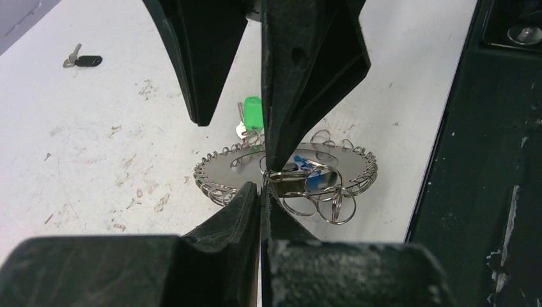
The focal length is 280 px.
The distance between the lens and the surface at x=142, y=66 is 40 centimetres.
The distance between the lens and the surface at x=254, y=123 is 31 centimetres.
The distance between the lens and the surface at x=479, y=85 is 28 centimetres.
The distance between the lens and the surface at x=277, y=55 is 11 centimetres.
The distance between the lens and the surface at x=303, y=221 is 25 centimetres.
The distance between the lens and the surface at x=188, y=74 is 16 centimetres.
